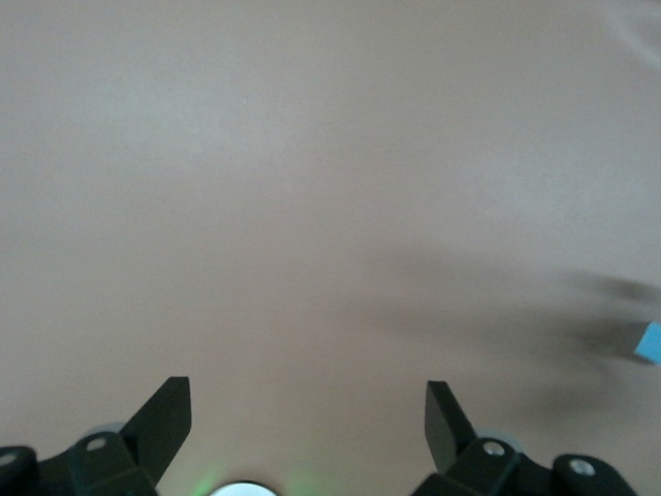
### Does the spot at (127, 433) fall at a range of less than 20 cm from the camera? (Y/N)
Y

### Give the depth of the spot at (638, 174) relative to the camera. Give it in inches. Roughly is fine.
25 in

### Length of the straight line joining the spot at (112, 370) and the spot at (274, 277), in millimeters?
315 mm

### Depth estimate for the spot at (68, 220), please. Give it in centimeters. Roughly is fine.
62 cm

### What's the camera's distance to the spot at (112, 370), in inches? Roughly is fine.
26 in

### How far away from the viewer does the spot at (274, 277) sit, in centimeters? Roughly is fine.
64 cm

